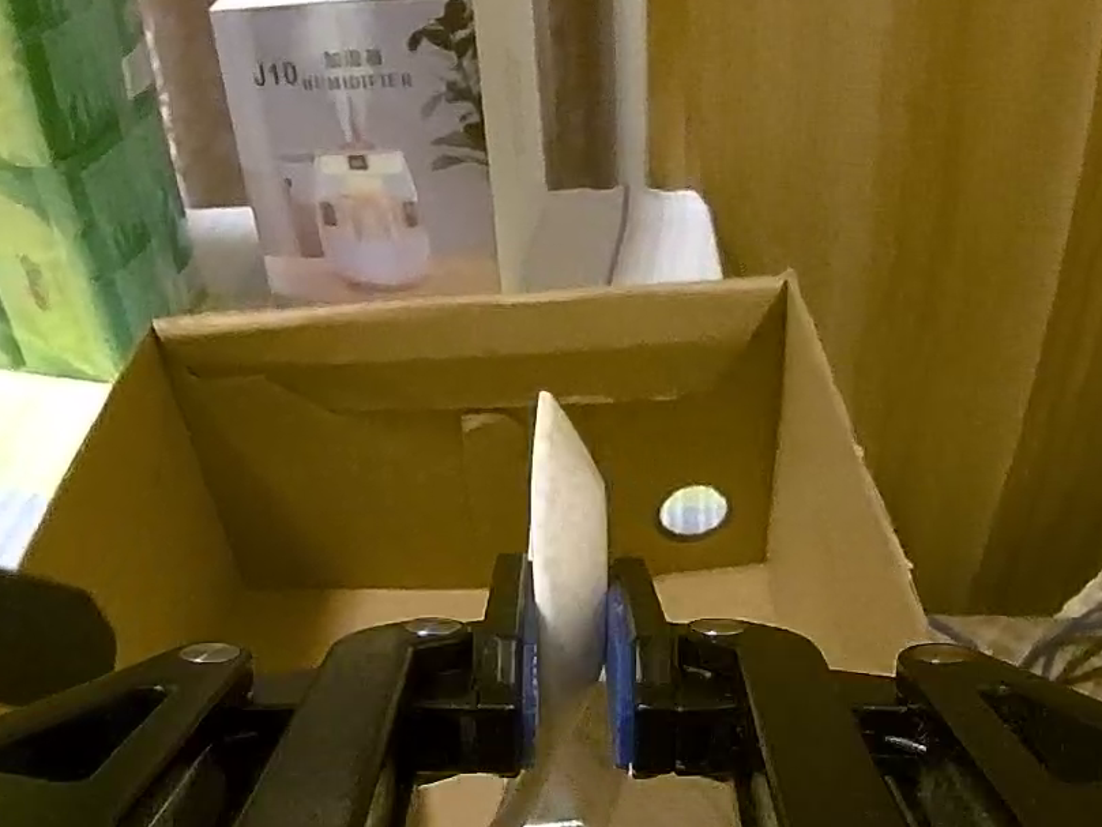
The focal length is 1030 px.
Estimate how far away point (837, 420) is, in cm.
26.2
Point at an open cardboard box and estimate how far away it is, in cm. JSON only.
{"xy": [823, 405], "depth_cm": 27.9}
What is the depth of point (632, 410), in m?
0.34
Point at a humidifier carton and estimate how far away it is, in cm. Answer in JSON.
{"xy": [394, 119], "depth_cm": 47.2}
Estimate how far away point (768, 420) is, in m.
0.34
